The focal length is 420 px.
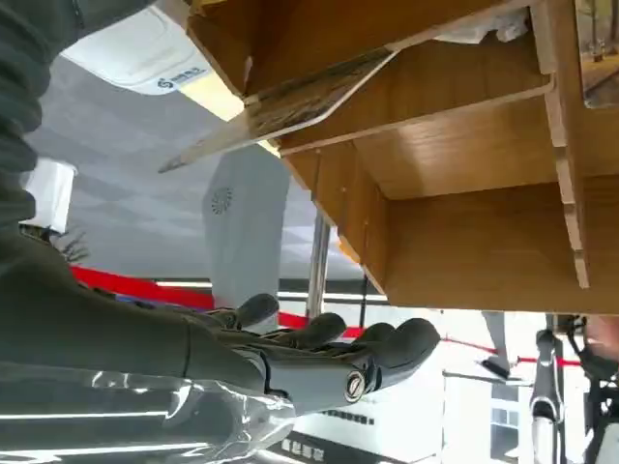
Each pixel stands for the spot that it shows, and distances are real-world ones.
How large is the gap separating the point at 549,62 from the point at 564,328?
6.911ft

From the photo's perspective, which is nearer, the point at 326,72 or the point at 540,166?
the point at 326,72

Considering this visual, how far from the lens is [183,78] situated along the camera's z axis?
238mm

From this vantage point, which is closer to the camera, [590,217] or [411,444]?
[590,217]

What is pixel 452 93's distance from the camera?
5.11 inches

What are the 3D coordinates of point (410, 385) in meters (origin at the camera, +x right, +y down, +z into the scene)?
(1.265, 1.918, 5.197)

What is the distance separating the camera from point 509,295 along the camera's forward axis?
0.192 meters

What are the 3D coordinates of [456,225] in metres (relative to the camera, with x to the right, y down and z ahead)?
(0.077, -0.003, 0.217)

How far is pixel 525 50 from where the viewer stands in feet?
0.398

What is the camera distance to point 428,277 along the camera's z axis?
21.8 cm

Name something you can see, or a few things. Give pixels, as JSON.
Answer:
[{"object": "card", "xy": [309, 101]}]

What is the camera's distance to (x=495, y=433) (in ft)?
17.025

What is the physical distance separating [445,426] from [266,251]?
5.329 m

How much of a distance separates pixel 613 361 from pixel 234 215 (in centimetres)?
145.9

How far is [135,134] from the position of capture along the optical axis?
6.865 feet

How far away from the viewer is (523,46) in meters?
0.122

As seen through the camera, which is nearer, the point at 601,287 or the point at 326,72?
the point at 326,72

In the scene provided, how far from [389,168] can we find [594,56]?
0.099m
